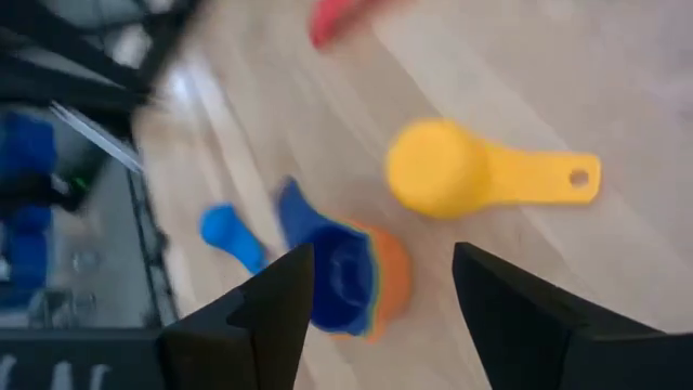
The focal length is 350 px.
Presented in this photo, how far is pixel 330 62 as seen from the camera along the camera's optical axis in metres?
0.349

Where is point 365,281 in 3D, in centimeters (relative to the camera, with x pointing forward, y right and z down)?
(26.3, 1.3, 6.3)

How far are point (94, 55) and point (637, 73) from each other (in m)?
0.279

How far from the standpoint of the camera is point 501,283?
0.251 feet

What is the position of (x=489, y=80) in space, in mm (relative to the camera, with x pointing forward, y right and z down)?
(251, 103, -84)

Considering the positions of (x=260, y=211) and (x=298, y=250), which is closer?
(x=298, y=250)

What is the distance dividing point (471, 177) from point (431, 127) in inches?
1.67

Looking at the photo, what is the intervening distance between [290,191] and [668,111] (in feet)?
0.813

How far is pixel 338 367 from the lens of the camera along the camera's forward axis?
0.992ft

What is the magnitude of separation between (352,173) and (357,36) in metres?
0.132

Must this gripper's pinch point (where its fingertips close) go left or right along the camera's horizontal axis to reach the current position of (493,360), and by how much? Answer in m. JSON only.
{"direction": "right", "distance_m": 0.024}

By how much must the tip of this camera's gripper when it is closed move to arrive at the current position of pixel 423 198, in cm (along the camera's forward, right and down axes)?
(12.4, 4.0, -1.7)

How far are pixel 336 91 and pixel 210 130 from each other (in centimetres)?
21.6

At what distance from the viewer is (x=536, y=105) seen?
0.756 feet

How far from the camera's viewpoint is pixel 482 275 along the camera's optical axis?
3.36 inches

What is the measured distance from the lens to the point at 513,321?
0.238ft

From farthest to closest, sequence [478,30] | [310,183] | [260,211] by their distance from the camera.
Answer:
[260,211] > [310,183] > [478,30]

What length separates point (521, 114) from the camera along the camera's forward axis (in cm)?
23.5

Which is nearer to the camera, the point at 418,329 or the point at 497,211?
the point at 497,211

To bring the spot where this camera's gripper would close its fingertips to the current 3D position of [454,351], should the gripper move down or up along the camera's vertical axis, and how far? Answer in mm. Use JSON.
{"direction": "down", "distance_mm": 90}

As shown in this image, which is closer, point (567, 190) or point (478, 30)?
point (567, 190)

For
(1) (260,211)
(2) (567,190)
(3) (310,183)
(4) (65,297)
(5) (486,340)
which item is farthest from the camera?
(4) (65,297)

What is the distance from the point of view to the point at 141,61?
1.903 feet

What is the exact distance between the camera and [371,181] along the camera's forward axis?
30.3cm

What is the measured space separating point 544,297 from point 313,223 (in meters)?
0.200

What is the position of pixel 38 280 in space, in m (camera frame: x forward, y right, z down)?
(2.601, -2.322, 0.622)

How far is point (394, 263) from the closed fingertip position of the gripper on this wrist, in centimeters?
15.4
